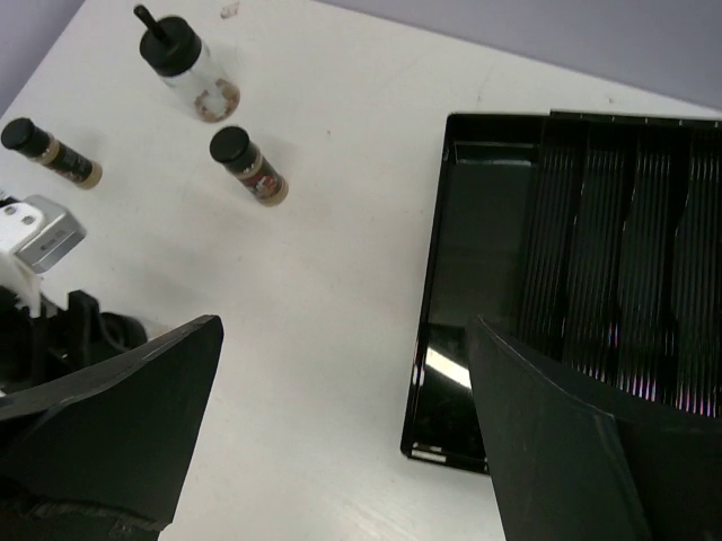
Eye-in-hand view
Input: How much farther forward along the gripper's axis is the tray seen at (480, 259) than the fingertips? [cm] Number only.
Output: 20.7
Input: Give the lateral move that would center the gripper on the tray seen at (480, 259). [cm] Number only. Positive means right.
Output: 12.2
